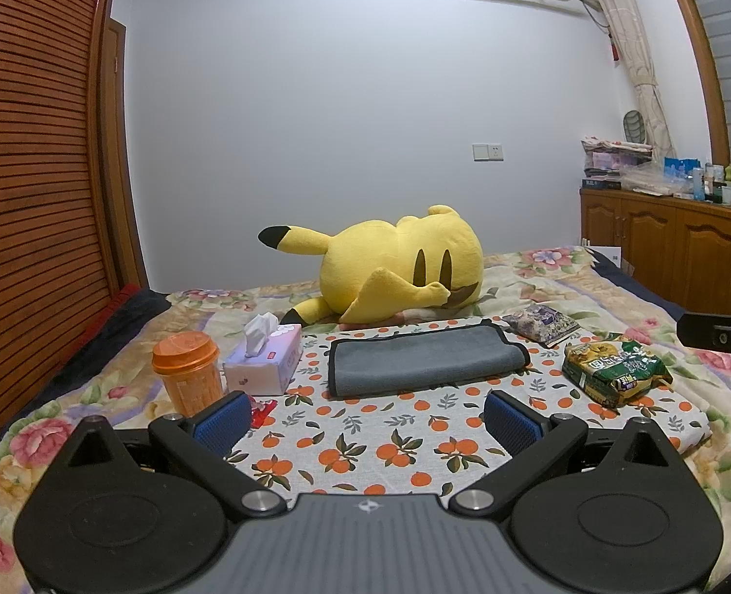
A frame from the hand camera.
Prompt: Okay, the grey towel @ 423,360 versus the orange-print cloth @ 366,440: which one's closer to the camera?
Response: The orange-print cloth

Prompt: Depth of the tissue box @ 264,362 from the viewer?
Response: Roughly 49.9 cm

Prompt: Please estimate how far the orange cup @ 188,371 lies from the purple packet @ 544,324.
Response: Roughly 56.8 cm

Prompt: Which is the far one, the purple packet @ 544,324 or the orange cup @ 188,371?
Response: The purple packet

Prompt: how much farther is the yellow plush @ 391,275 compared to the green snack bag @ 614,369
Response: Roughly 31.7 cm

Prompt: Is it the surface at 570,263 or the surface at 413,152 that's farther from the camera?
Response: The surface at 413,152

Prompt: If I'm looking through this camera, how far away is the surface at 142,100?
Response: Roughly 155.0 cm

